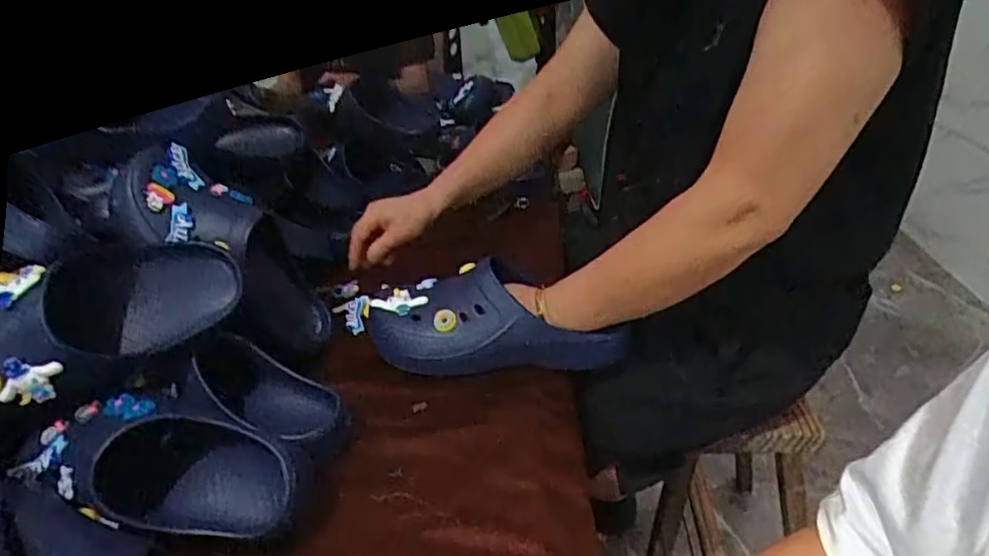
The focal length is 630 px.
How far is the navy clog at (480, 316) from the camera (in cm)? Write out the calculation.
Endpoints: (370, 339), (628, 328)
True size ≈ 27.9 cm
Size in pixels = √((628 - 370)² + (339 - 328)²) = 258 px
Depth = focal length · true size / size in pixels = 630 · 27.9 / 258 = 68.1 cm
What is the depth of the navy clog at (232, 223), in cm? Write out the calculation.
Endpoints: (123, 164), (330, 333)
True size ≈ 28.7 cm
Size in pixels = √((330 - 123)² + (333 - 164)²) = 267 px
Depth = focal length · true size / size in pixels = 630 · 28.7 / 267 = 67.7 cm
